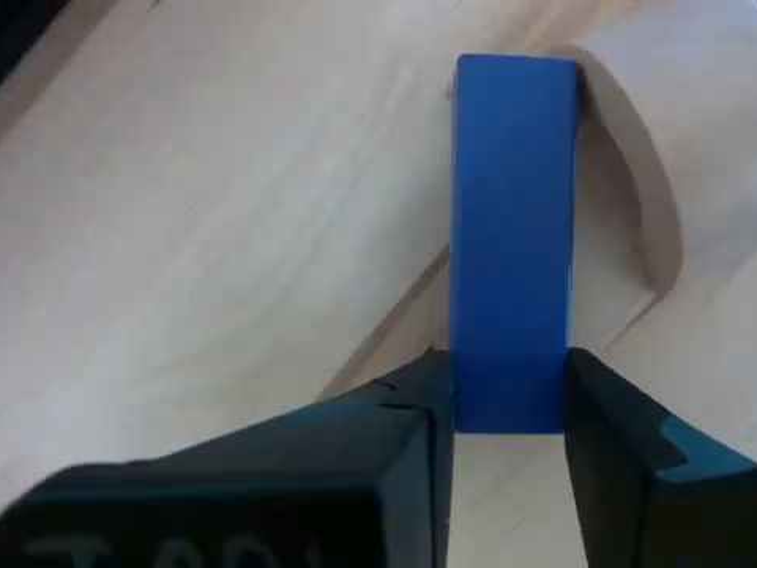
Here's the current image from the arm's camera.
<question>teleop here, will the blue bar near 511,237 fit between the pads at 4 centimetres open? Reply YES or NO.</question>
<answer>YES</answer>
<question>Compute the real length of the blue bar near 511,237. [centimetres] Round it. Leave out the unit.</question>
<answer>7</answer>
<question>Where along the depth axis is the blue bar near 511,237, counting from the camera? [centimetres] Round it. Leave out the unit.</question>
<answer>10</answer>
